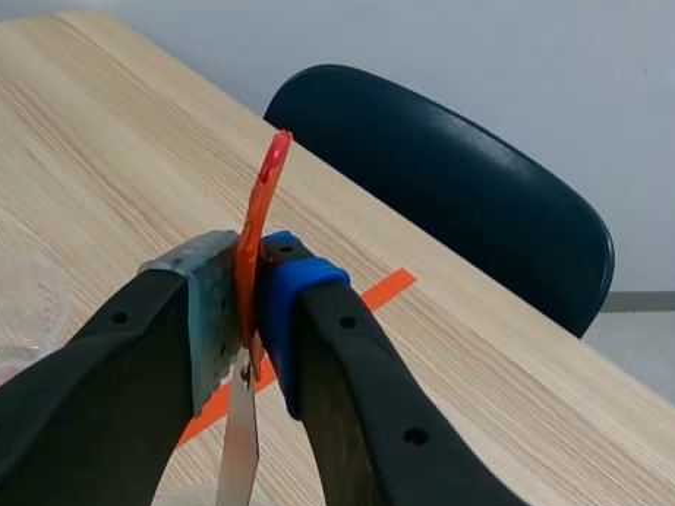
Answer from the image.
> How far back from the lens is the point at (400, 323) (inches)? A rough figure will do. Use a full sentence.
The z-distance from the camera to the point at (400, 323) is 20 inches.
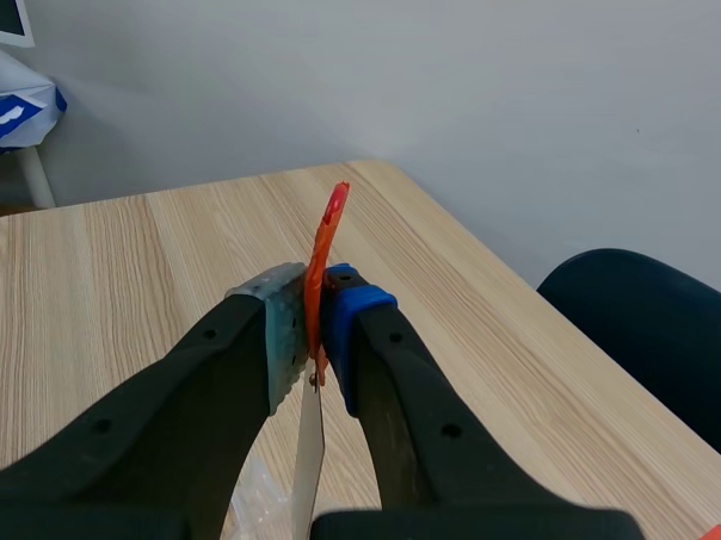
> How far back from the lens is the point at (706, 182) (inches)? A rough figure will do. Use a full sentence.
The z-distance from the camera to the point at (706, 182) is 29 inches.
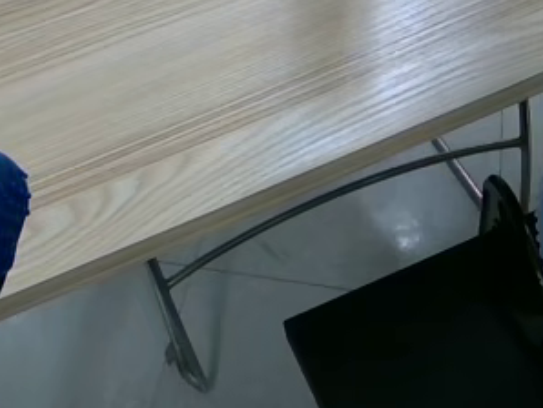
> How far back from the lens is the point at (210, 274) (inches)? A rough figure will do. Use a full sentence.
The z-distance from the camera to the point at (210, 274) is 44 inches.
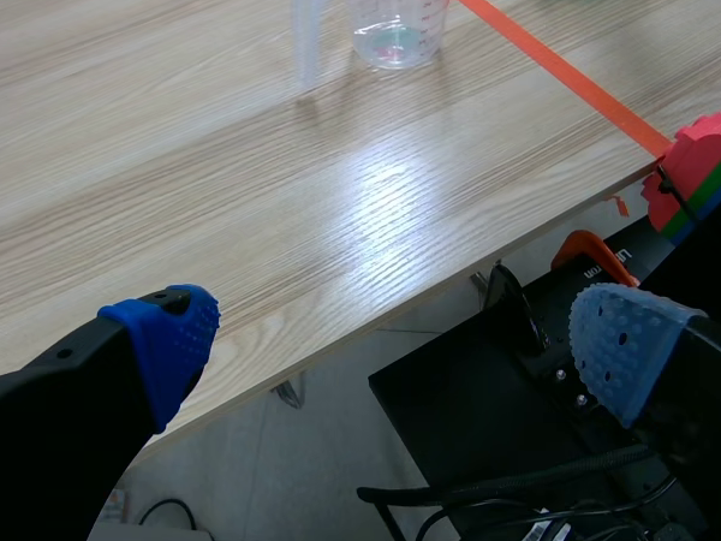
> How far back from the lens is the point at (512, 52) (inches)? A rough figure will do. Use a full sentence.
The z-distance from the camera to the point at (512, 52) is 16 inches.
